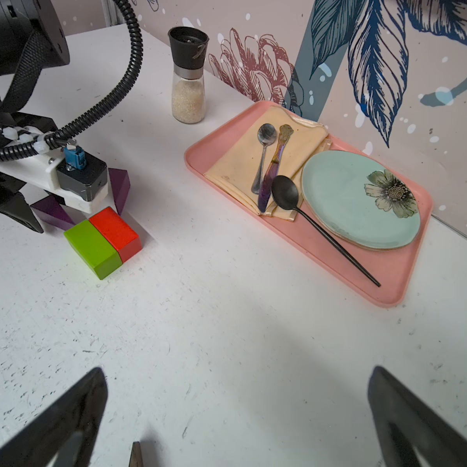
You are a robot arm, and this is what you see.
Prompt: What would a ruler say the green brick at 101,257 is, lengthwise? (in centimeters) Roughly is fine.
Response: Judging from the image, the green brick at 101,257 is about 7cm long.

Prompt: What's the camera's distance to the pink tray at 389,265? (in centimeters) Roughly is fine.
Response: The pink tray at 389,265 appears at a camera distance of 38cm.

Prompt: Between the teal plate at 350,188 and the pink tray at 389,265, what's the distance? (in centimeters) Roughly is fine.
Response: Straight-line distance, the teal plate at 350,188 to the pink tray at 389,265: 14cm.

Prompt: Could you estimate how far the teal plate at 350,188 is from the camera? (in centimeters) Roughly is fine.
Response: The camera sees the teal plate at 350,188 at a depth of 45cm.

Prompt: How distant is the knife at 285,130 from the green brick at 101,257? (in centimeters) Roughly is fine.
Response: The real-world distance between the green brick at 101,257 and the knife at 285,130 is approximately 39cm.

